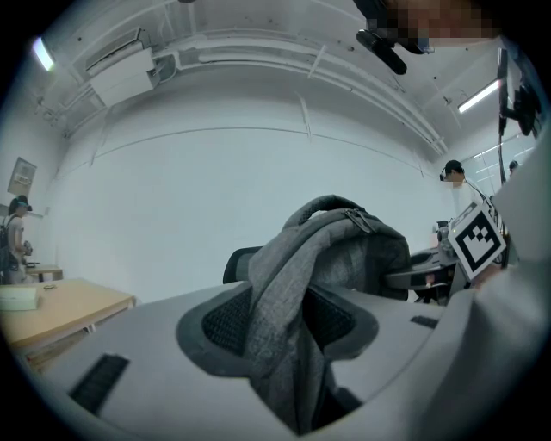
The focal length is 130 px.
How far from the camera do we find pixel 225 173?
2.354 ft

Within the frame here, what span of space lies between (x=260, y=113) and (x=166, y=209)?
962 mm

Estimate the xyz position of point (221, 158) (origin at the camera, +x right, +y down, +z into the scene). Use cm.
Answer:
(-34.0, -38.8, 72.8)

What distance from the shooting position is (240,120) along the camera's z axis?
80.5 centimetres

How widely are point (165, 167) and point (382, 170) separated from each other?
1799 mm

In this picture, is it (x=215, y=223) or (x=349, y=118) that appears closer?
(x=215, y=223)

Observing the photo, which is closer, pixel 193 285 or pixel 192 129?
pixel 193 285

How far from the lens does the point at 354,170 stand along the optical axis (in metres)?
0.930

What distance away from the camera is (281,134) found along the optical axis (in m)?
0.849

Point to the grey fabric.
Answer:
[345,249]

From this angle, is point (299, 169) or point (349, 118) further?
point (349, 118)

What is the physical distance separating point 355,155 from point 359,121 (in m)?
0.622

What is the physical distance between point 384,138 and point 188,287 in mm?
2371

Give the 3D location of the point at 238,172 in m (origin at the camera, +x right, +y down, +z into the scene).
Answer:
(-0.224, -0.285, 0.735)

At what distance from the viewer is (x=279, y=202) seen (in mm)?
754

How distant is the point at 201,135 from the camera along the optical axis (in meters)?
0.725

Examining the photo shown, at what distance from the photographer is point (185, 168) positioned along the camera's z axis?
669mm

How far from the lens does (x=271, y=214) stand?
73.3 cm
